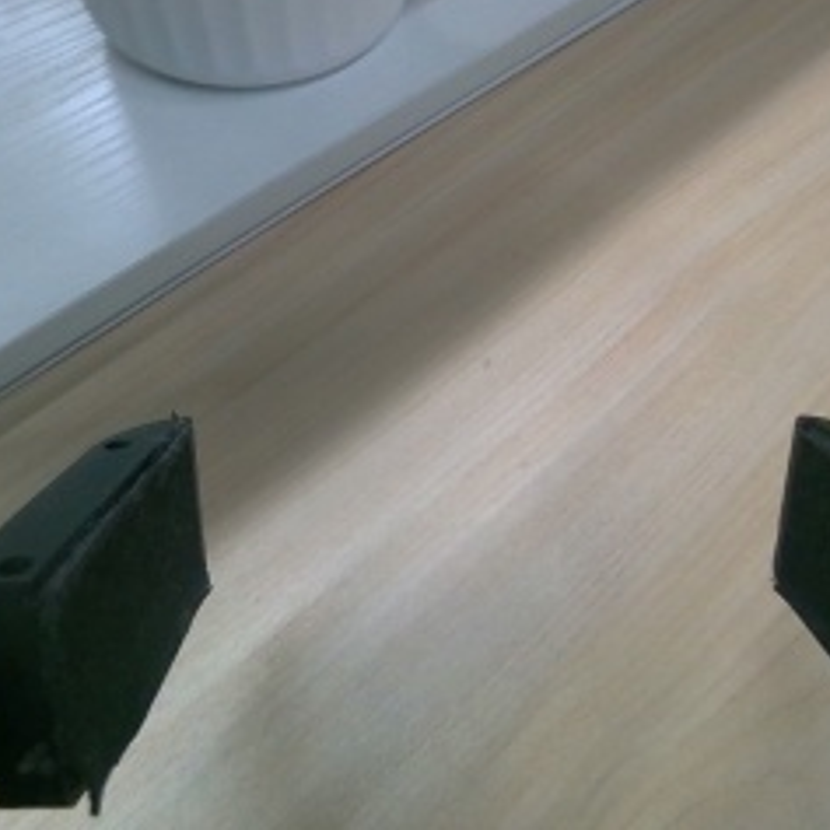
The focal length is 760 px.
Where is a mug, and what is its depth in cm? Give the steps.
Location: (239, 26)
Endpoints: (106, 40), (379, 40)
Span in the image = 379 - 106 = 273 px
Physical span ≈ 6.3 cm
Distance from the camera = focal length · physical span / span in the image = 760 · 6.3 / 273 = 17.5 cm
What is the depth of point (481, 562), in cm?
14.2
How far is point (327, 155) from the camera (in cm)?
17.3
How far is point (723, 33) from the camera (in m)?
0.227
